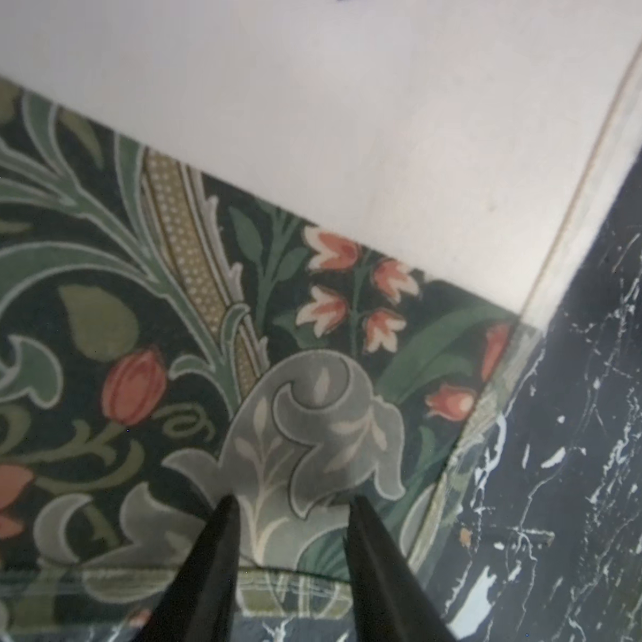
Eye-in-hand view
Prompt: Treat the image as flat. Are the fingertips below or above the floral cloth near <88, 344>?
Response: below

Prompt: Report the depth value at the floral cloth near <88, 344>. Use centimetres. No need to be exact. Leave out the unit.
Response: 7

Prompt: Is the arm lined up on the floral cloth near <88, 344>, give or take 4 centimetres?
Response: no

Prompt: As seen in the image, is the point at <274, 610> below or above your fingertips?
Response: below

